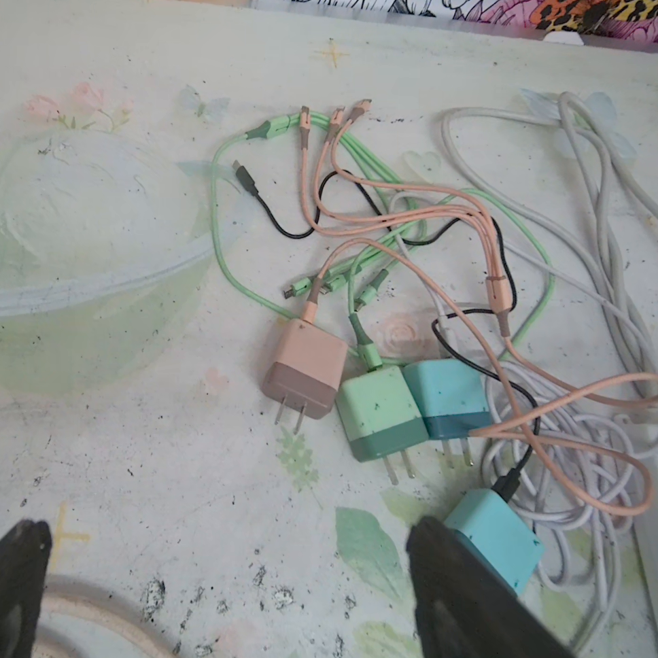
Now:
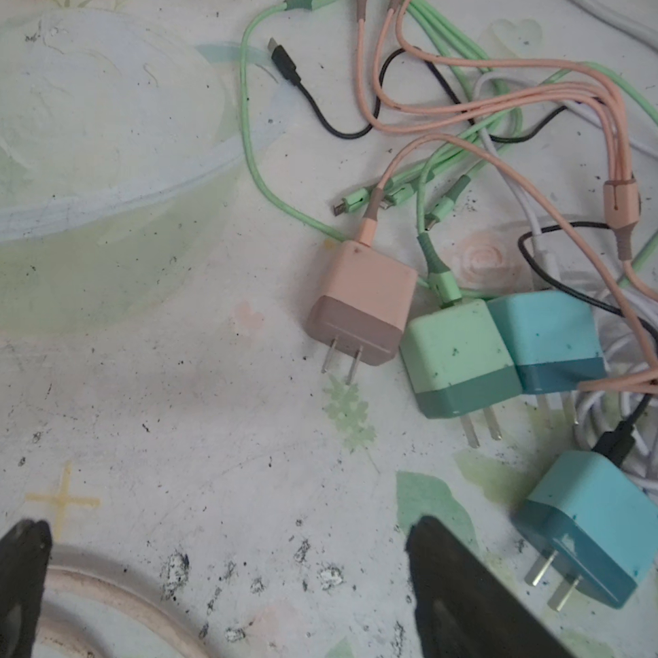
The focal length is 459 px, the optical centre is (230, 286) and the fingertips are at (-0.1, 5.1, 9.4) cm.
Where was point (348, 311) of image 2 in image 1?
[295, 374]
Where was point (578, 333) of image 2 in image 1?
[470, 392]
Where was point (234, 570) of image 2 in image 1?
[203, 594]
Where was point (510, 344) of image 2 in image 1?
[419, 400]
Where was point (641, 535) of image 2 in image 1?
[521, 556]
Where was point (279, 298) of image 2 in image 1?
[240, 364]
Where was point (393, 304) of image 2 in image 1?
[330, 369]
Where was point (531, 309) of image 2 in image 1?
[435, 373]
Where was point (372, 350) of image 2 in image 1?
[314, 405]
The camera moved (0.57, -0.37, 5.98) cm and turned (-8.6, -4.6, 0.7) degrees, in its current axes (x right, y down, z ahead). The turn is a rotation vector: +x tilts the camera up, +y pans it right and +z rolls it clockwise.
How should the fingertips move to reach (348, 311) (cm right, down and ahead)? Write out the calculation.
In image 1: (295, 374)
Lens distortion: small
Corrected for the turn = (295, 374) rotated by (8.6, 4.6, -0.7) degrees = (332, 304)
Parallax in x = 332 - 348 = -16 px
Pixels from centre = 332 - 230 = 102 px
Depth = (focal length * move right - pixels from centre * move ahead) / parallax = (459 * 0.57 - 102 * 5.98) / (-16) = (261.63 - 609.96) / (-16) = -348.33 / (-16) = 21.8 cm
Right of the camera = (x - centre x) * depth / focal length = (348 - 230) * 21.8 / 459 = 5.6 cm
Down from the camera = (y - centre y) * depth / focal length = (311 - 286) * 21.8 / 459 = 1.2 cm
Offset = (right, down, depth) - fingertips = (5.6, 1.2, 21.8) - (-0.1, 5.1, 9.4) = (5.7, -3.9, 12.4) cm
Would the fingertips close on that exact spot? no
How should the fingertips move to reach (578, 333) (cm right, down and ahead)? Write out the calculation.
In image 1: (470, 392)
Lens distortion: small
Corrected for the turn = (470, 392) rotated by (8.6, 4.6, -0.7) degrees = (514, 321)
Parallax in x = 514 - 578 = -64 px
Pixels from centre = 514 - 230 = 284 px
Depth = (focal length * move right - pixels from centre * move ahead) / parallax = (459 * 0.57 - 284 * 5.98) / (-64) = (261.63 - 1698.32) / (-64) = -1436.69 / (-64) = 22.4 cm
Right of the camera = (x - centre x) * depth / focal length = (578 - 230) * 22.4 / 459 = 17.0 cm
Down from the camera = (y - centre y) * depth / focal length = (333 - 286) * 22.4 / 459 = 2.3 cm
Offset = (right, down, depth) - fingertips = (17.0, 2.3, 22.4) - (-0.1, 5.1, 9.4) = (17.1, -2.8, 13.0) cm
Would the fingertips close on that exact spot? no
